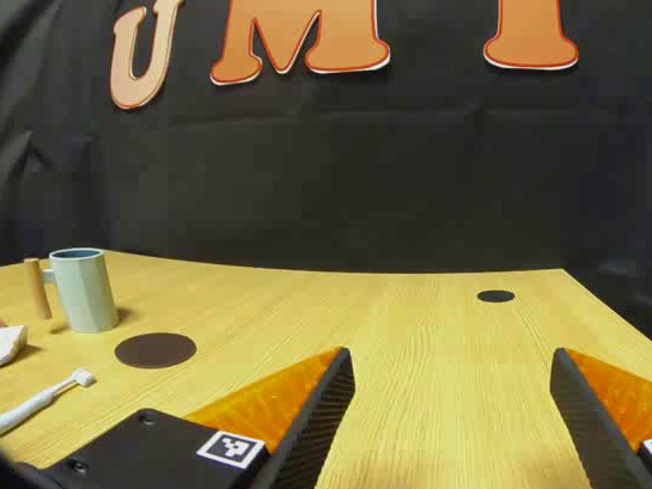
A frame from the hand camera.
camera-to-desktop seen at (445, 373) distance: 355 millimetres.
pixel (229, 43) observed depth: 714 millimetres.
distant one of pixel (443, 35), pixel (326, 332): Pixel (443, 35).
